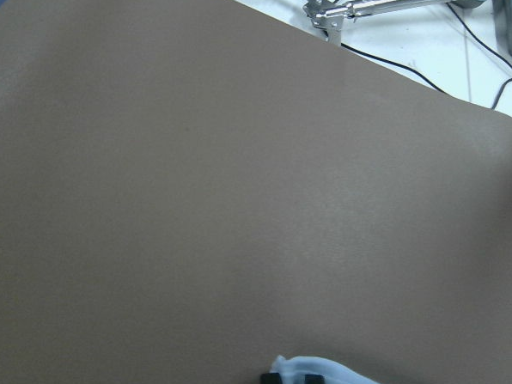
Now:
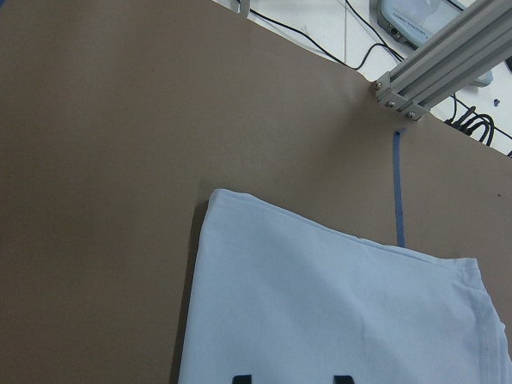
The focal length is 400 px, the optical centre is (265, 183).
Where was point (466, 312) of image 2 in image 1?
out of view
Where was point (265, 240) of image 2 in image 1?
out of view
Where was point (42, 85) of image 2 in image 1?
out of view
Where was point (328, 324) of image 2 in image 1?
out of view
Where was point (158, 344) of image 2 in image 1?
out of view
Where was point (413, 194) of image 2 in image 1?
out of view
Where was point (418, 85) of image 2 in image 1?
out of view
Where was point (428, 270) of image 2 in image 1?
out of view
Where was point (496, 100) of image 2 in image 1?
out of view
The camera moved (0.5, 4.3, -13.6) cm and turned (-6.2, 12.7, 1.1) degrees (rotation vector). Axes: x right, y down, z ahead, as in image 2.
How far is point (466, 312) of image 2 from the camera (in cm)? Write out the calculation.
In image 1: out of view, so can't triangulate
Depth by eye ≈ 41.3 cm
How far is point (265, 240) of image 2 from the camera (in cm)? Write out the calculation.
In image 1: out of view, so can't triangulate
Depth by eye ≈ 32.6 cm
